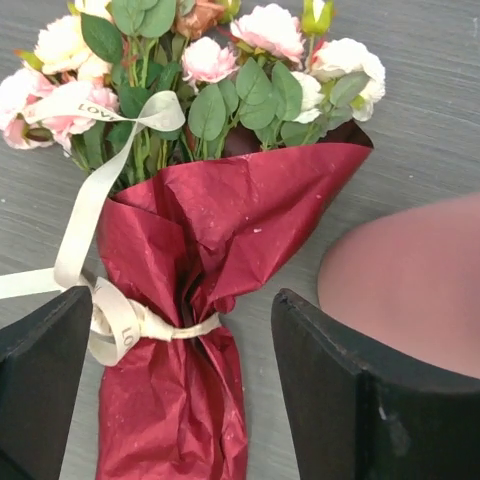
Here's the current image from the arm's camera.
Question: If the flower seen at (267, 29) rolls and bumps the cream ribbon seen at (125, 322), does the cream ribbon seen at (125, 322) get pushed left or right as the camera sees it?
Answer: left

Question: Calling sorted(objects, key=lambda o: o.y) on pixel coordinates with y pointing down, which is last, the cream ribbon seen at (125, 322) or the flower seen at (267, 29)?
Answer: the cream ribbon

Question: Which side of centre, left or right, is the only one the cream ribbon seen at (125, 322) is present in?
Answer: left

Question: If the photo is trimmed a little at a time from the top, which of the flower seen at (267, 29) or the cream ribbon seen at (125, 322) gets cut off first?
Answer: the flower

